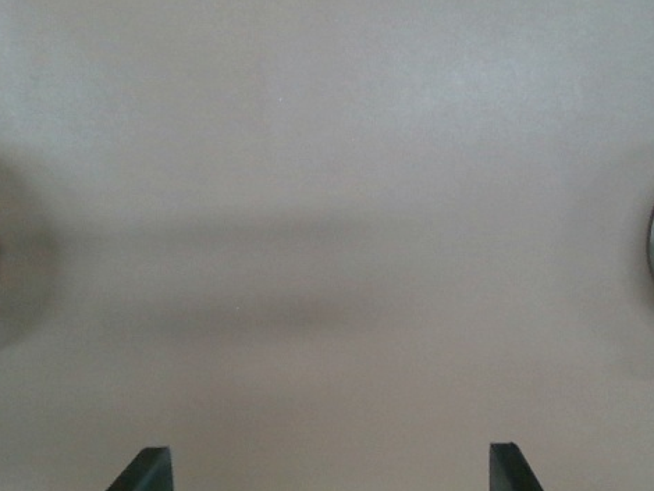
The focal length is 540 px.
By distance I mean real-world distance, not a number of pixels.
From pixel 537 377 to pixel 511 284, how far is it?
0.120m

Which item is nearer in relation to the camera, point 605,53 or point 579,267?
point 605,53

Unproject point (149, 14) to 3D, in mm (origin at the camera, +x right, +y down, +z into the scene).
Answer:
(-186, -243, 585)

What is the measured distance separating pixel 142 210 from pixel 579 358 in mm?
532

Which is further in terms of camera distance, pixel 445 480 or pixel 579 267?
pixel 445 480

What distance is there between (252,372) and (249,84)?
0.331 metres

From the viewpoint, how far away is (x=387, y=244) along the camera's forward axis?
1.981 feet

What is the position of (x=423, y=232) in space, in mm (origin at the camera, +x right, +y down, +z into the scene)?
(109, -14, 597)

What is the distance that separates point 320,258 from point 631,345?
375 millimetres

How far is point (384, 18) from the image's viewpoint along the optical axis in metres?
0.559

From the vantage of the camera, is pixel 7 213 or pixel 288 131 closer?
pixel 288 131

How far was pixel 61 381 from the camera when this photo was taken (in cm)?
67.9

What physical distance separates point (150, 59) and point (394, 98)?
0.264 m

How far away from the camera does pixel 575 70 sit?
0.547 metres

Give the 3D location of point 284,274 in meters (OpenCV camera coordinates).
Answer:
(-0.048, 0.034, 0.623)

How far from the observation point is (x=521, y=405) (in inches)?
24.57

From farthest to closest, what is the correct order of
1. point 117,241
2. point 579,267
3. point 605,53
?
point 117,241
point 579,267
point 605,53

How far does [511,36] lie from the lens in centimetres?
54.9

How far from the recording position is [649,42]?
534 mm

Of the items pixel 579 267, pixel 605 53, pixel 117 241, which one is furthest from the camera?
pixel 117 241

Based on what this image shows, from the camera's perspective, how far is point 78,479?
2.312 feet

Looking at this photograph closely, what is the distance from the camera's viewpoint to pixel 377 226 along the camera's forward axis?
0.601 m

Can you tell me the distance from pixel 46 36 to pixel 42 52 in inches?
0.66
